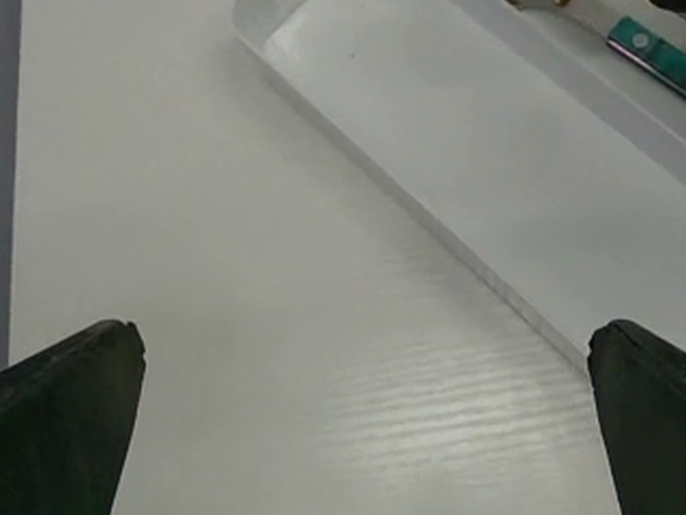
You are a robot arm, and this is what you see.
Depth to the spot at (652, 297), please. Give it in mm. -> 299
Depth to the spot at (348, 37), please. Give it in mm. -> 360
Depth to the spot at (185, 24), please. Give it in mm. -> 387
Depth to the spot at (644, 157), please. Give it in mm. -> 314
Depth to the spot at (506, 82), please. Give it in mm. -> 336
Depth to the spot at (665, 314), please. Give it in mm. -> 297
